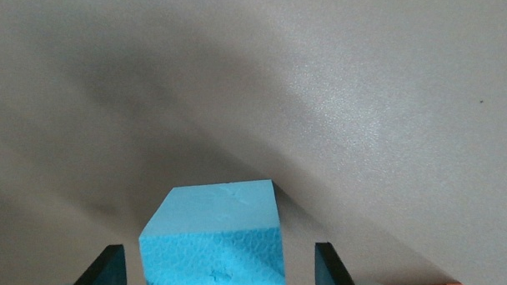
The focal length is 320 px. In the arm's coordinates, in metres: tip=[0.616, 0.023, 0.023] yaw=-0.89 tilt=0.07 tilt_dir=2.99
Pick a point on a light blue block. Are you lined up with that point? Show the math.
Light blue block: at (211, 248)
Where the gripper would land: (220, 248)
Offset right in the picture ≈ 0.000 m
Offset up in the picture ≈ 0.018 m
Picture right, in the arm's axes = (cos(yaw), sin(yaw)) = (cos(-0.89), sin(-0.89)) = (0.629, -0.777)
Picture up, in the arm's axes = (-sin(yaw), cos(yaw)) = (0.777, 0.629)
Move = offset right × picture right + offset up × picture up = 0.000 × (0.629, -0.777) + 0.018 × (0.777, 0.629) = (0.014, 0.011) m
Target = tip + move = (0.616, 0.023) + (0.014, 0.011) = (0.630, 0.034) m
Length of the move = √(0.014² + 0.011²) = 0.018 m
Lined up (within 0.02 m)? 0.018 < 0.02, so yes
